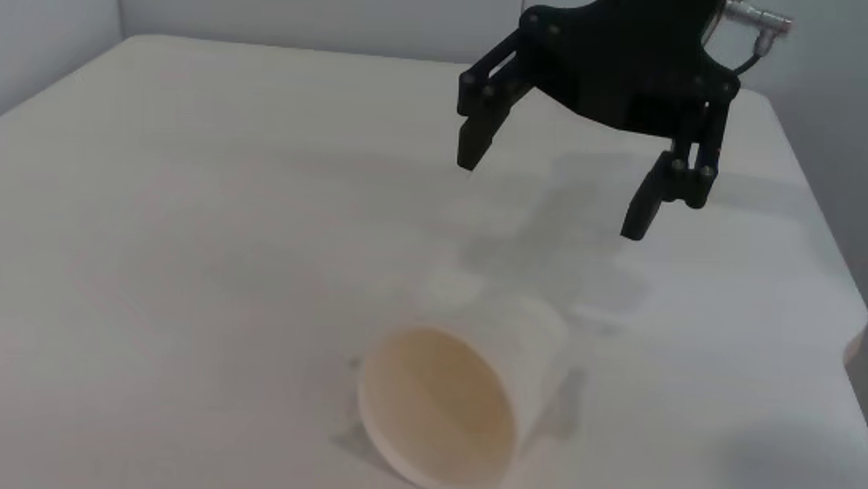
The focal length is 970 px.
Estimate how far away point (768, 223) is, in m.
0.633
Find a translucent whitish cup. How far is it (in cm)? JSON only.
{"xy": [430, 424], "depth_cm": 42.1}
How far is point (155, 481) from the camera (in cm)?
39.3
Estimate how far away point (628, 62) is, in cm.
41.6
